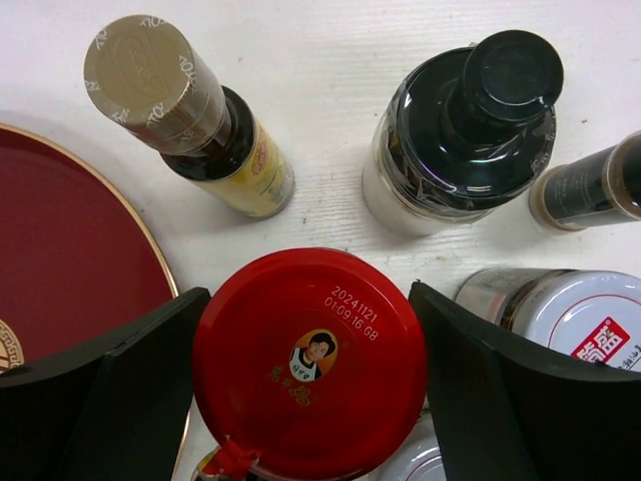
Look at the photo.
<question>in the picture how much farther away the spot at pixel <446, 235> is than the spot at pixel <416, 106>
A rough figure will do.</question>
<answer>108 millimetres</answer>
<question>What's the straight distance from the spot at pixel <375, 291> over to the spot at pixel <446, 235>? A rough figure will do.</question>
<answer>150 millimetres</answer>
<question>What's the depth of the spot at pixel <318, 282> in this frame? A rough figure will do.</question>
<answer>105 millimetres</answer>
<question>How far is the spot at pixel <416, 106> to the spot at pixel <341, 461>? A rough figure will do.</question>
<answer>111 millimetres</answer>
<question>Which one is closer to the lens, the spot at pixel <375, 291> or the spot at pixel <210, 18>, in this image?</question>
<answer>the spot at pixel <375, 291></answer>
